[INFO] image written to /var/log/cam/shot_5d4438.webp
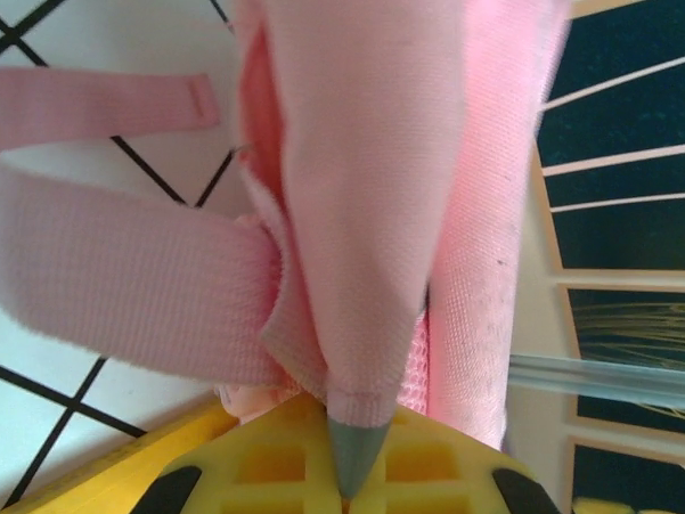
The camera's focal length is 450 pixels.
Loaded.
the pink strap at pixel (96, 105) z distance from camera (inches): 7.3
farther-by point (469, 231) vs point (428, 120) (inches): 1.0
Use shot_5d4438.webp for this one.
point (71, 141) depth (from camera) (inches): 7.0
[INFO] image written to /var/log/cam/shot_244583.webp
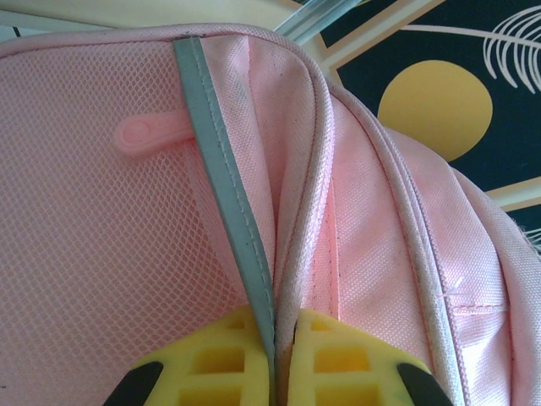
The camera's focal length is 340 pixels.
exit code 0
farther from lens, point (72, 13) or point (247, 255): point (72, 13)
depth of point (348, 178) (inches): 5.0
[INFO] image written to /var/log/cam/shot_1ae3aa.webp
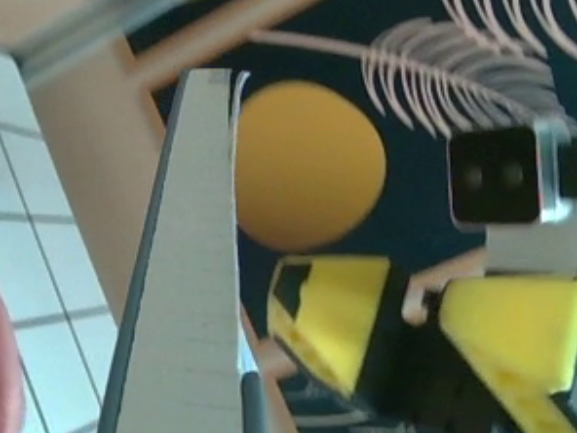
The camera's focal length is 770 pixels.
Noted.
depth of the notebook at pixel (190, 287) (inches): 3.4
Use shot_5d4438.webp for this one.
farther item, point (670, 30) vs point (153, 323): point (670, 30)
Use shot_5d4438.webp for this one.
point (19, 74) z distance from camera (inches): 6.4
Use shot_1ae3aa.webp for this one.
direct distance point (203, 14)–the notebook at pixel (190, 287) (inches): 32.3
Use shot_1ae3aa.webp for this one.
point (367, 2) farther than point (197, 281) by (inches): 29.4
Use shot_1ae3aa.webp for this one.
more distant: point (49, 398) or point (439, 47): point (439, 47)
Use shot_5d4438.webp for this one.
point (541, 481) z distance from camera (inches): 26.5
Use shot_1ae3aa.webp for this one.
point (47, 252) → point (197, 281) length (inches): 26.1
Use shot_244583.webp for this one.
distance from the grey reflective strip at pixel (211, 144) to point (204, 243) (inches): 1.3
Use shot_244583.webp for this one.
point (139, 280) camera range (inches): 4.2
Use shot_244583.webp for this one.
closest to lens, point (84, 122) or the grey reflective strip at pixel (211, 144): grey reflective strip at pixel (211, 144)
